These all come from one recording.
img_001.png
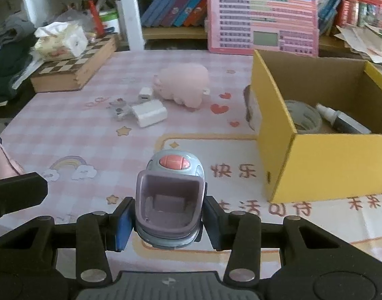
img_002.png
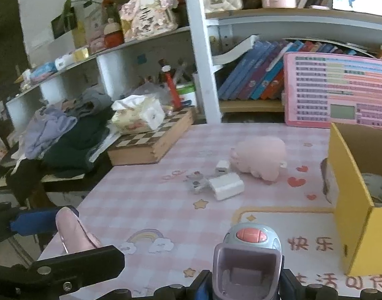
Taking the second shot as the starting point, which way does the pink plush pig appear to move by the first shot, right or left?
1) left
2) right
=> 1
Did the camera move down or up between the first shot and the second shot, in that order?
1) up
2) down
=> 1
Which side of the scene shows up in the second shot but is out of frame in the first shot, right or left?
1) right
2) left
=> 2
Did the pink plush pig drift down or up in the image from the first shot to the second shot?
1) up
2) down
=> 2
